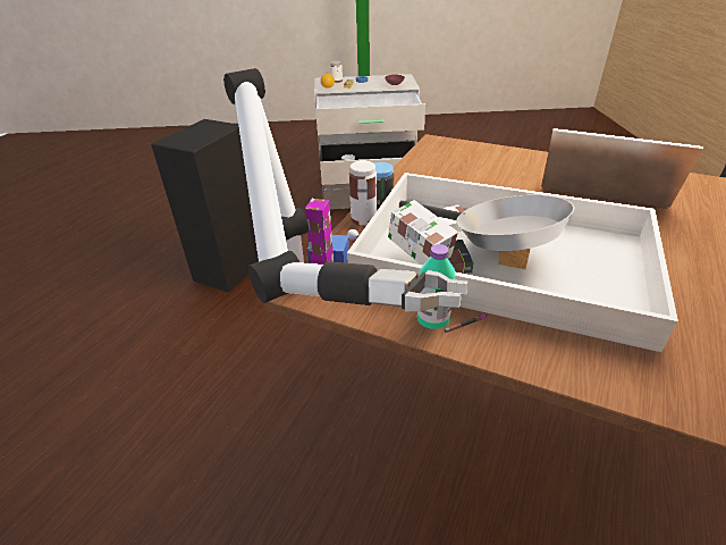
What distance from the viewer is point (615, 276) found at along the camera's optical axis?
99.4 cm

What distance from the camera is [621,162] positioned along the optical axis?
1.16 metres

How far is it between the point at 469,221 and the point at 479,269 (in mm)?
119

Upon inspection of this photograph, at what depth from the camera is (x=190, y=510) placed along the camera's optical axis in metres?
1.50

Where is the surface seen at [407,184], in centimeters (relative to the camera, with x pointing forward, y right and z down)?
(126.1, 12.1, -23.8)

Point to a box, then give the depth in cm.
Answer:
[420, 232], 95.0 cm

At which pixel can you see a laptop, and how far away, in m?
(618, 167), 1.172 m

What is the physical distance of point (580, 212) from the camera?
1.13 meters

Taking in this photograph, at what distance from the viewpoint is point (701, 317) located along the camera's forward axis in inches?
35.16

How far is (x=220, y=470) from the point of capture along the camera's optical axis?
5.261 feet

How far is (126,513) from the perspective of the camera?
1493mm

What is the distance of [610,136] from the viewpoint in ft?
3.65

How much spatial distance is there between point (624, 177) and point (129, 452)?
5.921 ft

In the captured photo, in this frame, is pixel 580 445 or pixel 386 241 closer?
pixel 386 241

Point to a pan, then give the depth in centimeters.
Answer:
[511,220], 107.3 centimeters

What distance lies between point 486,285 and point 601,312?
7.99 inches

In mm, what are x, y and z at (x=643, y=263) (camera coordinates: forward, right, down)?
(1025, 617, -19)

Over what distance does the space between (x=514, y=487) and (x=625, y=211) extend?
0.96 m
